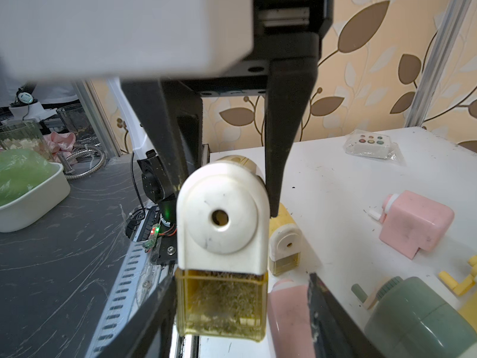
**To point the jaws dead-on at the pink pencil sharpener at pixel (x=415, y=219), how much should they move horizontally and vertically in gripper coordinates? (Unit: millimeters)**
right: 240 millimetres and down: 89 millimetres

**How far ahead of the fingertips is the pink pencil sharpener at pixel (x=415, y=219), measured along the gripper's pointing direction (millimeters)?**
166 millimetres

